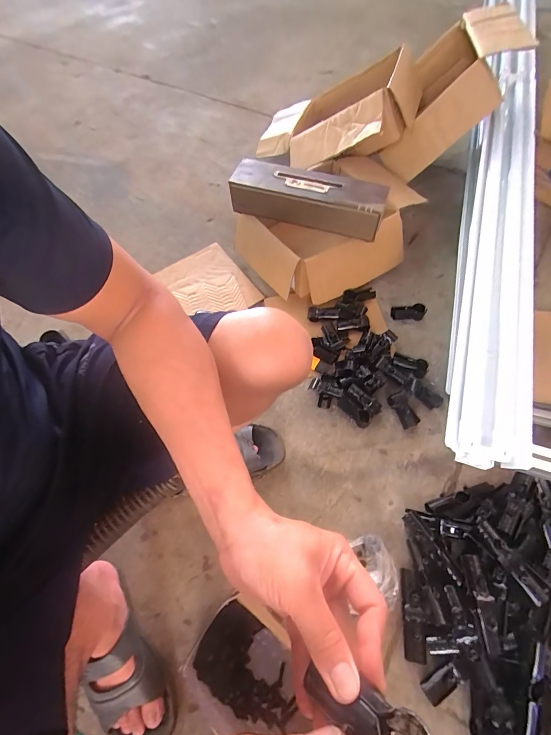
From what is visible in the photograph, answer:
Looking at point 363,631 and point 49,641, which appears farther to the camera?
point 49,641

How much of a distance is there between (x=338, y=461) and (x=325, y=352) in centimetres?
25.7

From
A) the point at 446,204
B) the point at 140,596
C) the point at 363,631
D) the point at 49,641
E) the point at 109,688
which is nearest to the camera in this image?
the point at 363,631

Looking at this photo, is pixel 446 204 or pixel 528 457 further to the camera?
pixel 446 204

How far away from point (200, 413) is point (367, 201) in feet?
2.420

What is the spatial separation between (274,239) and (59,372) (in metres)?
0.627

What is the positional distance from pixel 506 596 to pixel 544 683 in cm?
11.2

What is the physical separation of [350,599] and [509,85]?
1569mm

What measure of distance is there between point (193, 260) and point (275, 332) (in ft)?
2.542

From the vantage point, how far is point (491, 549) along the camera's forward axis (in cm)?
57.0

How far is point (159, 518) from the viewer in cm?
68.2

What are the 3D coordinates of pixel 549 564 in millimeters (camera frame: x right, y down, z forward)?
(483, 347, 595)

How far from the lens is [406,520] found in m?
0.642

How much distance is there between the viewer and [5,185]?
0.751 ft

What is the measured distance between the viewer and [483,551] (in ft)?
1.878

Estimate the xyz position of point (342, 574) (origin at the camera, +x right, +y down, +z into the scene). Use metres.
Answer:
(0.051, 0.158, 0.258)

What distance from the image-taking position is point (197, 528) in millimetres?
667

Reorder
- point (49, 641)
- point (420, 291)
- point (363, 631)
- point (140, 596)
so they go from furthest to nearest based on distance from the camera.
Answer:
point (420, 291)
point (140, 596)
point (49, 641)
point (363, 631)

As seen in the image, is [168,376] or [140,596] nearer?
[168,376]

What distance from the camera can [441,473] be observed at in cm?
70.4

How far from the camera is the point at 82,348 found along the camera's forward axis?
468mm

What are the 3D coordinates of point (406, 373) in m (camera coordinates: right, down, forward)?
(0.307, 0.015, 0.793)

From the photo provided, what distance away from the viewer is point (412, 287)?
931 millimetres
